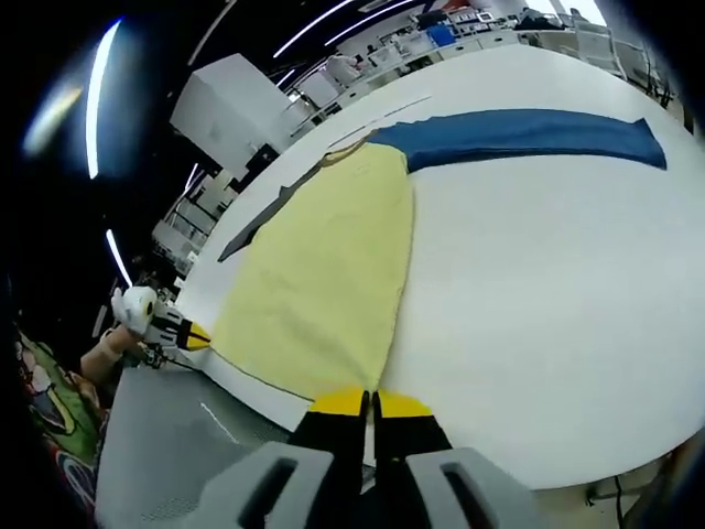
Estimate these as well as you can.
Can you tell if the bench near (550,309) is closer to the camera than the blue strip near (529,135)?
yes
At what distance from the camera does the spot at (433,192) appear? Tell me briefly.
Looks like 7.5 in.
Which sits closer to the camera, the spot at (563,269) or the garment near (326,276), in this frame? Tell me briefly.
The spot at (563,269) is in front.
Tell which is farther away: the spot at (410,159) or the spot at (442,200). Tell me briefly.
The spot at (410,159) lies farther out.
hey which is further back, the spot at (487,179) or the spot at (336,219)
Tell me briefly.
The spot at (336,219) lies farther out.
